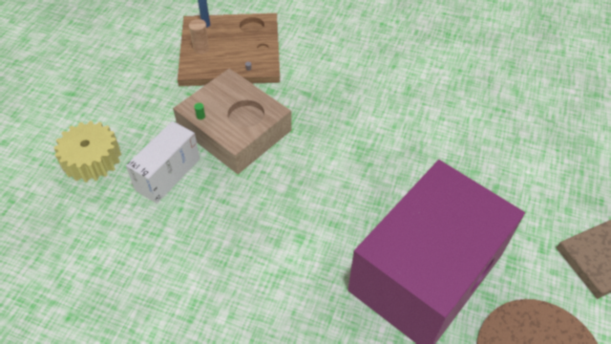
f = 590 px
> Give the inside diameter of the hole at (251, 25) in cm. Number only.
2.6
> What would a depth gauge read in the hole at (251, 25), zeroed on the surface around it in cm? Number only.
0.7
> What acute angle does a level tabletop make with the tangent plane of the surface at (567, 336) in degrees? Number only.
0
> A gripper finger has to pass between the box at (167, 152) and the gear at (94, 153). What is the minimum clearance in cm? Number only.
3.0
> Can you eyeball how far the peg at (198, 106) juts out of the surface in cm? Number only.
1.3
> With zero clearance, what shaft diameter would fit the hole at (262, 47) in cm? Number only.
1.2
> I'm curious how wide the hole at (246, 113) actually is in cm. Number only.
3.2
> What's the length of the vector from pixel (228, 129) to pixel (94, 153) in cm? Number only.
11.3
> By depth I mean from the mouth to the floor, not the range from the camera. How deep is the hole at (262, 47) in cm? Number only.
0.3
